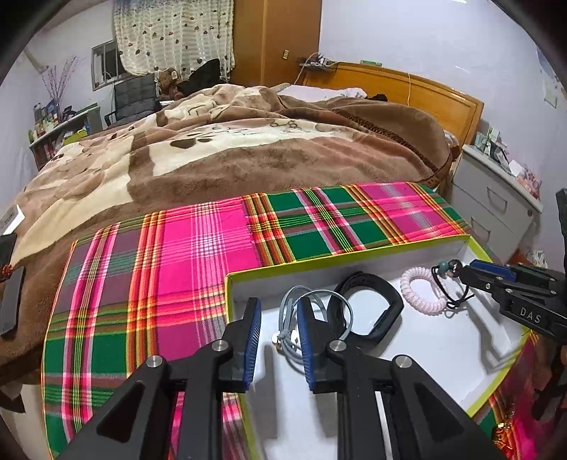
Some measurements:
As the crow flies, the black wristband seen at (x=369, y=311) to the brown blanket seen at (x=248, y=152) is 0.47 m.
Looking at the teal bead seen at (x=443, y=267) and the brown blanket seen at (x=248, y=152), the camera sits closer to the teal bead.
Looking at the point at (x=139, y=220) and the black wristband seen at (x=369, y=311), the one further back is the point at (x=139, y=220).
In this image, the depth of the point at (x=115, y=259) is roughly 0.18 m.
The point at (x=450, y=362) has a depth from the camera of 0.12 m.
